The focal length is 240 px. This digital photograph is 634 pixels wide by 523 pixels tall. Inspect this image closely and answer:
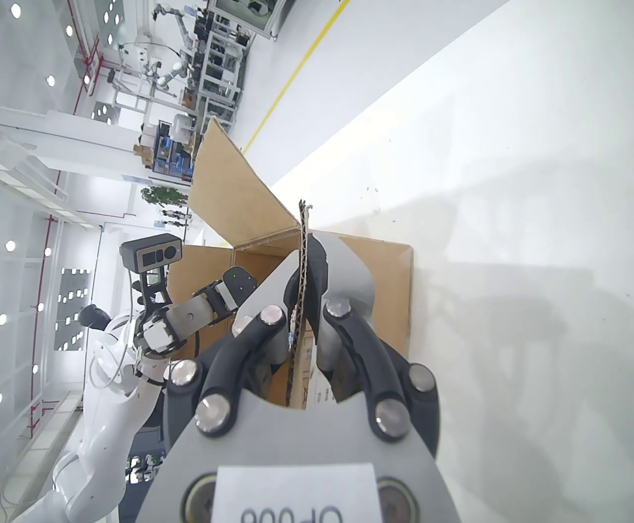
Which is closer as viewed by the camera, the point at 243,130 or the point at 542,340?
the point at 542,340

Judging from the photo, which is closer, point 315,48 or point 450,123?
point 450,123

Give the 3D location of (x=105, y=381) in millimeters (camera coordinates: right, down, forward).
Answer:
(-292, 185, 323)

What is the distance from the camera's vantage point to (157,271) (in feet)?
1.044

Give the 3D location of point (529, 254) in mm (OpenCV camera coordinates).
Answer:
(179, 1, 179)

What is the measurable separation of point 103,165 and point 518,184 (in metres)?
6.171

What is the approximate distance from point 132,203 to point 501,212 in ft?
24.063

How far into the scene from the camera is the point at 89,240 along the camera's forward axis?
18.463ft

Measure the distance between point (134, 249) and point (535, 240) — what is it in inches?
15.63

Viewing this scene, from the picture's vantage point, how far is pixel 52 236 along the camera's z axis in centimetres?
514.1

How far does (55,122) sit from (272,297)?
6.333 m

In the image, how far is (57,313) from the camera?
5235 millimetres

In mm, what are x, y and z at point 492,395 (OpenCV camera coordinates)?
(159, 124, 192)

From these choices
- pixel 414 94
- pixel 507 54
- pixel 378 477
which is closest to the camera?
pixel 378 477

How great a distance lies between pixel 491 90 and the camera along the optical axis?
223mm

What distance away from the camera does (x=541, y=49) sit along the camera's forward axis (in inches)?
7.19

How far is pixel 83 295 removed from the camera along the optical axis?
5.541 meters

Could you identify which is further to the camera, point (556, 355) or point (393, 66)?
point (393, 66)

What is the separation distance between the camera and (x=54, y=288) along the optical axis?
17.089 ft

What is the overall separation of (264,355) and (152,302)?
12.50 inches

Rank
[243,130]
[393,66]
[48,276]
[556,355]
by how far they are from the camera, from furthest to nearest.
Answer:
[48,276] → [243,130] → [393,66] → [556,355]

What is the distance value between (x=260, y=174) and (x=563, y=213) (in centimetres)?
314.8

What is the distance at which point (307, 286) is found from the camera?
117 mm
